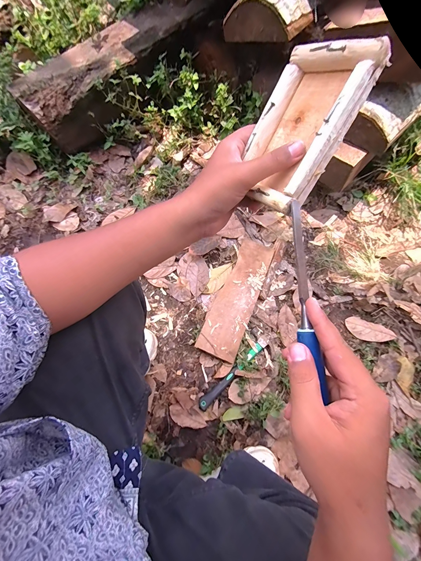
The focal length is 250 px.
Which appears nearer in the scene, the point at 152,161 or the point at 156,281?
the point at 156,281

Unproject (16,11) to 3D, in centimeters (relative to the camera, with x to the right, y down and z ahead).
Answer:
(-69.2, -95.8, 89.3)

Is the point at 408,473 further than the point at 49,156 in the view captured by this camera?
No

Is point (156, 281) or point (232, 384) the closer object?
point (232, 384)

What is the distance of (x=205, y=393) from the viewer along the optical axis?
675mm

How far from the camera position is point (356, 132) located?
0.682 metres

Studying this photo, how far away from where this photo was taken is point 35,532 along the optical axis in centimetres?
19.2

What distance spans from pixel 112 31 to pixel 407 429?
1.542 meters

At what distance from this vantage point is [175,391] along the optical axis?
25.66 inches

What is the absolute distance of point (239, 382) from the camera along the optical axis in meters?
0.681

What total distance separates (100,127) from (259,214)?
63.5cm

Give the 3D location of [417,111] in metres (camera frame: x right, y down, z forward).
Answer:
(0.557, -0.454, 0.675)

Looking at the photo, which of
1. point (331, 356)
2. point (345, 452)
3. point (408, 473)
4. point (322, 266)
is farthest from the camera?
point (322, 266)

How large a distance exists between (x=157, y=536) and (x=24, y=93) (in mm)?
1126

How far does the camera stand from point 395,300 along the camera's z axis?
2.517 ft

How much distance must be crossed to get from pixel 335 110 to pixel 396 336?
745 mm

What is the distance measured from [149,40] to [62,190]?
596mm

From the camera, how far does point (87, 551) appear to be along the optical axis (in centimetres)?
22.6

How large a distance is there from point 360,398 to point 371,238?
87.9 centimetres

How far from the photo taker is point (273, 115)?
0.905 feet

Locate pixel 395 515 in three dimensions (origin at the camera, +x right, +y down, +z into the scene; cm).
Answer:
(44.1, 56.1, 60.0)

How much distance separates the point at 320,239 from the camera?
891mm

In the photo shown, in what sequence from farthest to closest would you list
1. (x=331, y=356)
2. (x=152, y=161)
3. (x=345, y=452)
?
(x=152, y=161)
(x=331, y=356)
(x=345, y=452)
